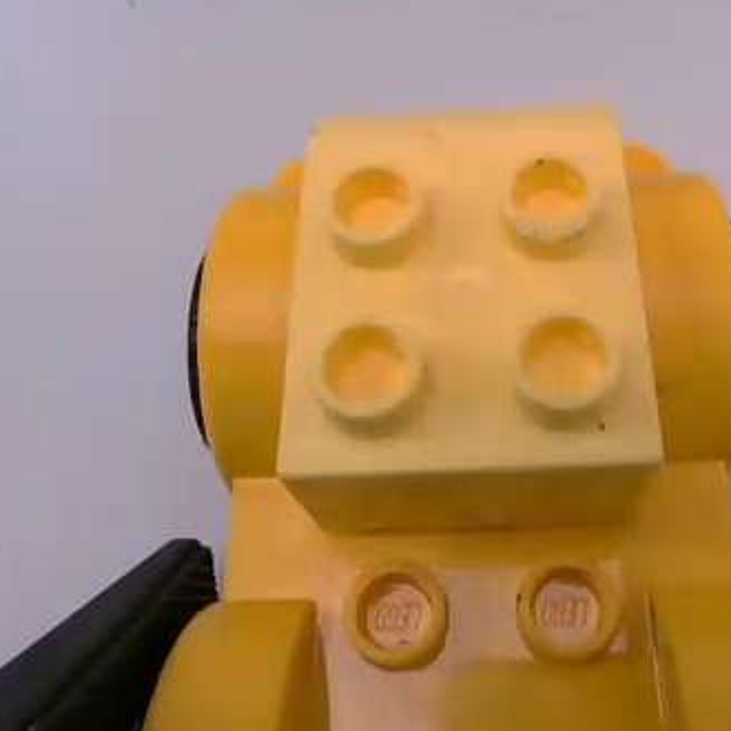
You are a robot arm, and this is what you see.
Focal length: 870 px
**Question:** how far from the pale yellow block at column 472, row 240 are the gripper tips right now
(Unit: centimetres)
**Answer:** About 4.1 centimetres from the pale yellow block at column 472, row 240.

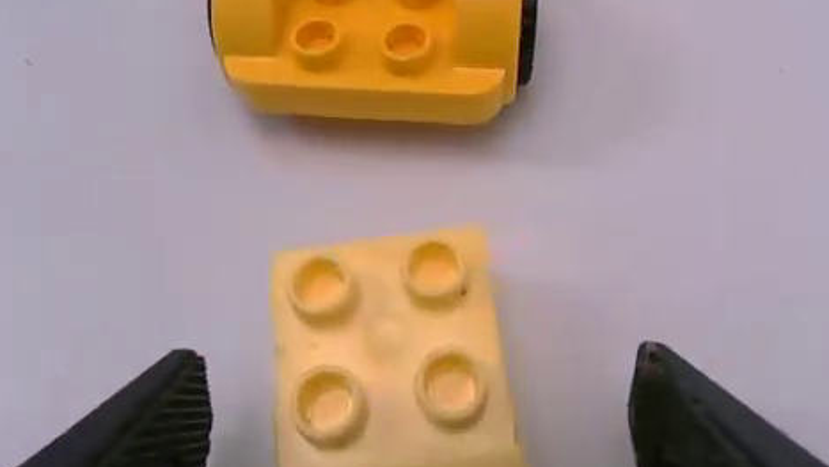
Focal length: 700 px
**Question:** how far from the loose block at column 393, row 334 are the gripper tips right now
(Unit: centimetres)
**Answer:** About 0.8 centimetres from the loose block at column 393, row 334.

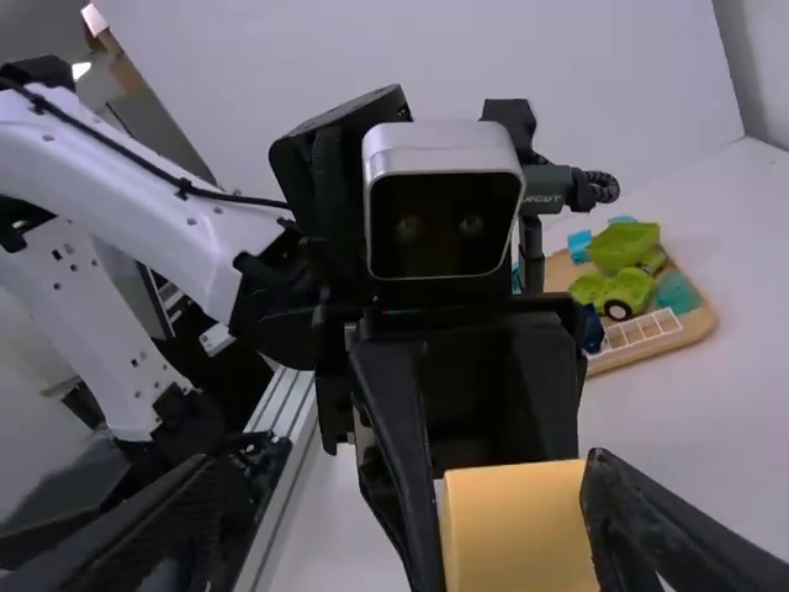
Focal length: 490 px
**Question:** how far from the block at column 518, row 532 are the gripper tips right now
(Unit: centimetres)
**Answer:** About 2.6 centimetres from the block at column 518, row 532.

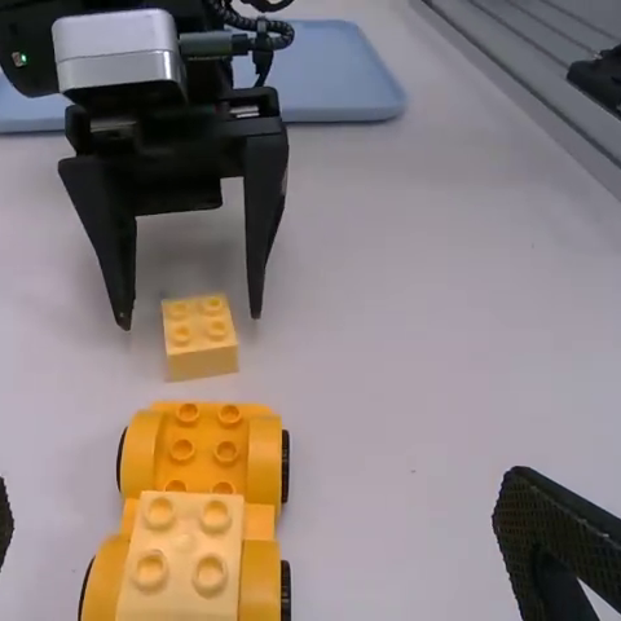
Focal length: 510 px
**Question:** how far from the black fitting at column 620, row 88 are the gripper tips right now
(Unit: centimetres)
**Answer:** About 41.6 centimetres from the black fitting at column 620, row 88.

